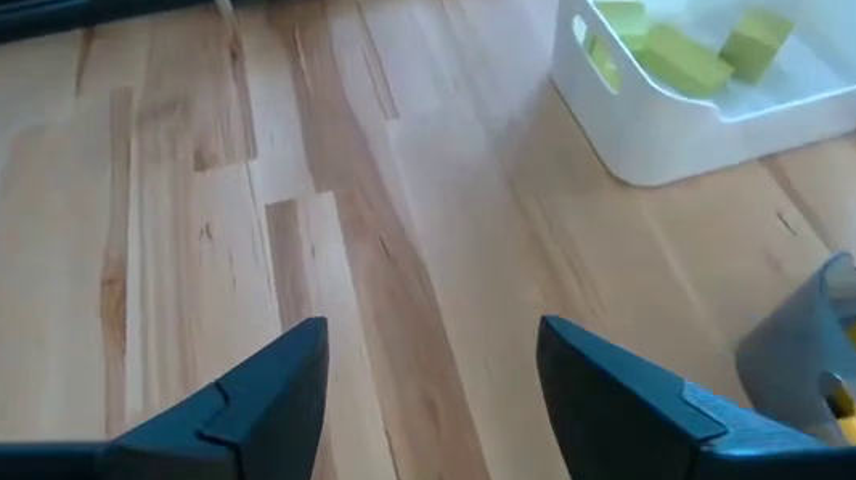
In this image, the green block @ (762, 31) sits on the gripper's right.
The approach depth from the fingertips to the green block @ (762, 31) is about 11 inches.
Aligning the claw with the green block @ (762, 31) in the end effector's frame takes 10 inches right and 3 inches up.
